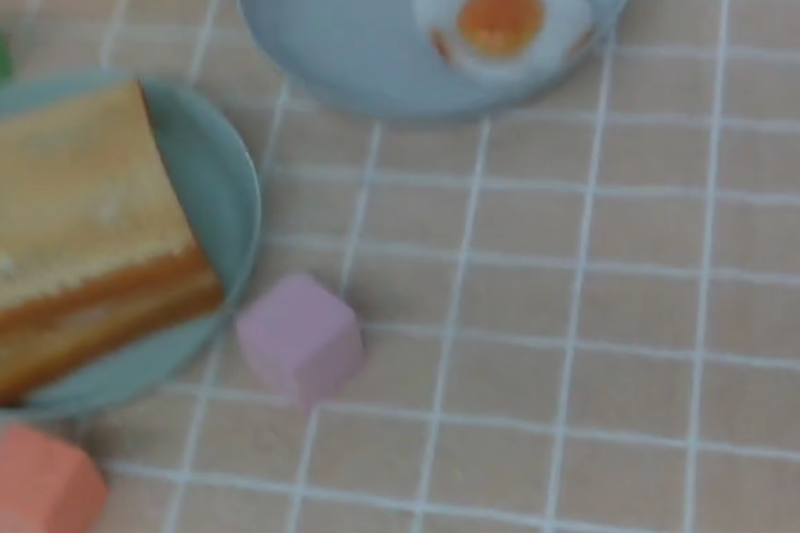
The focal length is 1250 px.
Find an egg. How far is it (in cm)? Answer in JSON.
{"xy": [504, 13], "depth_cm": 57.5}
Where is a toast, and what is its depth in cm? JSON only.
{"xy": [42, 206], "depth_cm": 52.2}
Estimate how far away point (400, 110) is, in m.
0.562
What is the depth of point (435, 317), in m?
0.521
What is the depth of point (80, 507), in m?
0.491
